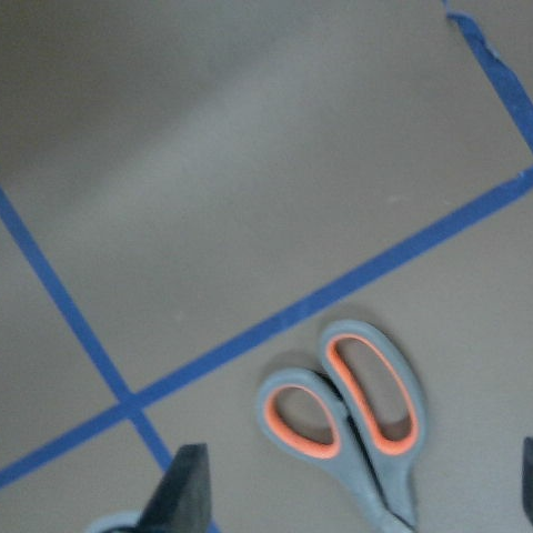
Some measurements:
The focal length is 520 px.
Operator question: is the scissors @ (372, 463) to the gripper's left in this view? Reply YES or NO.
NO.

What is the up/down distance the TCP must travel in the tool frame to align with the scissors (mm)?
Down: 46 mm.

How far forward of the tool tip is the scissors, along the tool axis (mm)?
85 mm.

